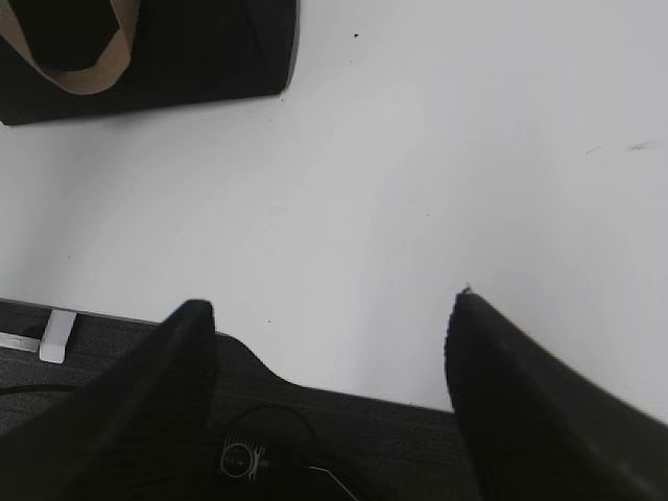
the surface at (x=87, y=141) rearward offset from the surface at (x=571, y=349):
11.2 cm
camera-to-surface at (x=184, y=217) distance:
37.7 cm
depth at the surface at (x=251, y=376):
115.2 cm
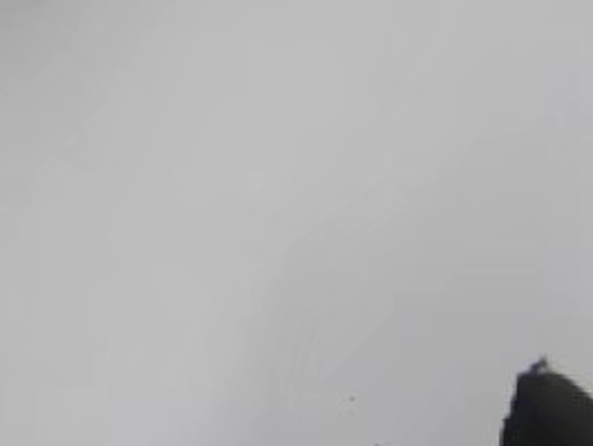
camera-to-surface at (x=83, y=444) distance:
33.6 cm
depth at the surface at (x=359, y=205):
38.1 cm
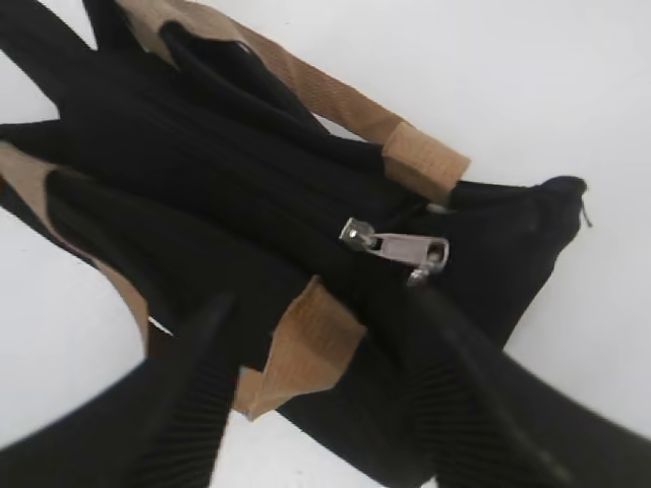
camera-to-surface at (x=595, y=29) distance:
35.0 cm
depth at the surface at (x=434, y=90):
36.2 cm
